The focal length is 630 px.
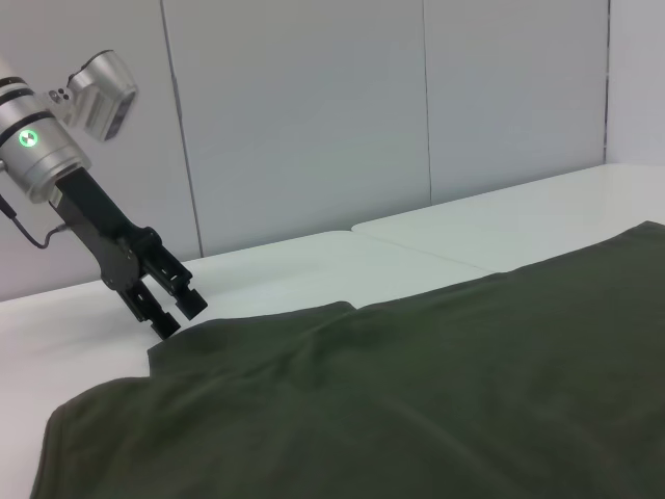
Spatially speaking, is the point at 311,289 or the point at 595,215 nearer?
the point at 311,289

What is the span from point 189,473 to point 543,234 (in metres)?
0.562

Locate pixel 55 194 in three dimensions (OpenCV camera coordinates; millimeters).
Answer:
(-235, -46, 526)

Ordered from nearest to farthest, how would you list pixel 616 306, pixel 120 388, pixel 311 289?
pixel 120 388 → pixel 616 306 → pixel 311 289

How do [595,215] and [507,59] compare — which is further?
[507,59]

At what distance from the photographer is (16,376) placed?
0.511m

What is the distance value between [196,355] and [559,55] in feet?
2.856

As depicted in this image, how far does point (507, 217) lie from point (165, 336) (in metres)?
0.518

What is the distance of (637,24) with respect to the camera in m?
1.078

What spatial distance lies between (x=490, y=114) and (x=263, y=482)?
84.2cm

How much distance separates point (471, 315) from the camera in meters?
0.533

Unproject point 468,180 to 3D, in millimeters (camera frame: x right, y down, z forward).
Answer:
(215, -116, 1049)

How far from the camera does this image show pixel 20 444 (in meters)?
0.408

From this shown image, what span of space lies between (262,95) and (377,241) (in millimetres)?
245

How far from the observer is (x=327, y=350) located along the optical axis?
0.468m

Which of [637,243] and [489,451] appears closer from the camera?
[489,451]

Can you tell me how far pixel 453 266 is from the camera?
0.685 m

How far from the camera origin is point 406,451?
1.124 ft

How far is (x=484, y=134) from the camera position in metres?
1.044

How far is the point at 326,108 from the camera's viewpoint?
0.883 m

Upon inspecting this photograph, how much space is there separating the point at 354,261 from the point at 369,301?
144 mm

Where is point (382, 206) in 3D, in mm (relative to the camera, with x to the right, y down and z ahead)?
(68, -68, 972)

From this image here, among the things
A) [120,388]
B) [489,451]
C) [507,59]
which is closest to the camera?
[489,451]
